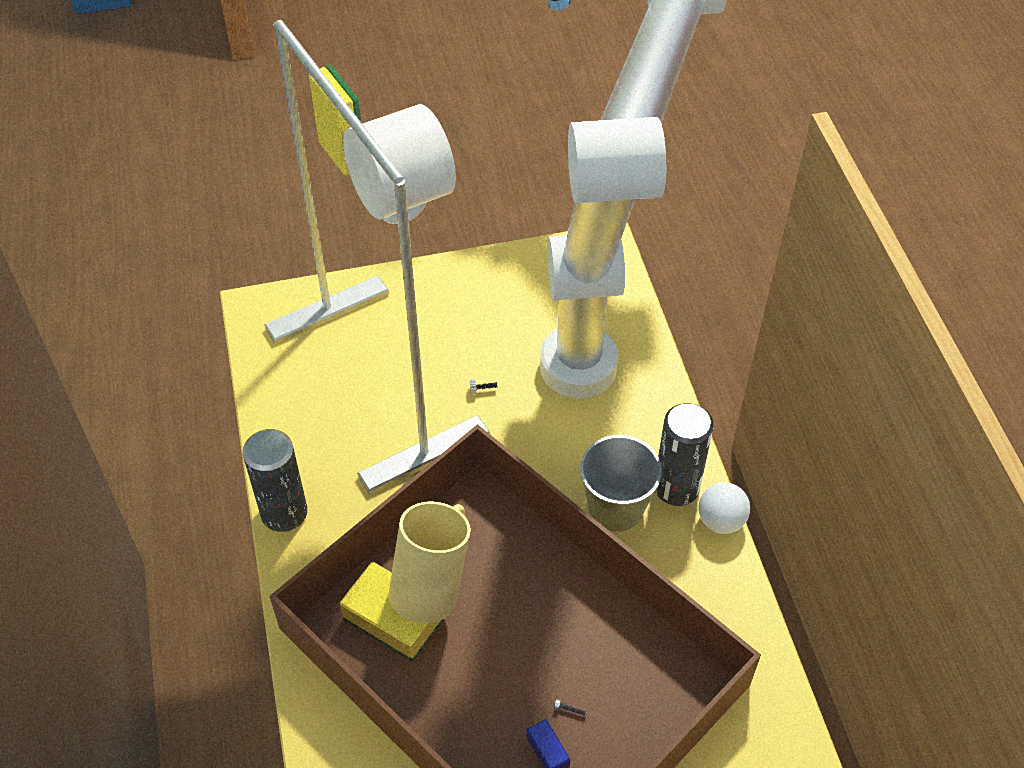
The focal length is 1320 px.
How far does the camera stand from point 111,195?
2.692m

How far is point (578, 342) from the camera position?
1.537m

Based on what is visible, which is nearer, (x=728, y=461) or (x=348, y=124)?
(x=348, y=124)

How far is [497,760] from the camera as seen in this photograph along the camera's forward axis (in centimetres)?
132.5

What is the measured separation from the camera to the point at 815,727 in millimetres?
1349

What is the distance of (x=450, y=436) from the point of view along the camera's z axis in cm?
154.8

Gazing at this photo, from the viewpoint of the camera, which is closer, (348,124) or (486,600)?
(348,124)

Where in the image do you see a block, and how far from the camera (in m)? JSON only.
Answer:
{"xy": [547, 746], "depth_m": 1.309}

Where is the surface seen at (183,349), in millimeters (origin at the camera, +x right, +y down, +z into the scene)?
(-609, -64, 2455)

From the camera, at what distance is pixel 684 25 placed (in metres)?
1.349

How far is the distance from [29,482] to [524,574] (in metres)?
0.568

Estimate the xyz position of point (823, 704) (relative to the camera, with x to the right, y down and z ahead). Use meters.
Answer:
(0.480, 0.494, 2.042)

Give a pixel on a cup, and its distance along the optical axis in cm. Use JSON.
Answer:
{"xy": [619, 480], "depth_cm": 151.2}

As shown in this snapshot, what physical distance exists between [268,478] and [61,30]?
200.0 centimetres

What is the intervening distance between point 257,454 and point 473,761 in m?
0.385

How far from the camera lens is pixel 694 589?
144.2 centimetres

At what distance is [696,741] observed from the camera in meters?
1.330

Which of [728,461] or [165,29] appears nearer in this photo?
[728,461]

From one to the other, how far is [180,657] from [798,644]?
3.207 ft
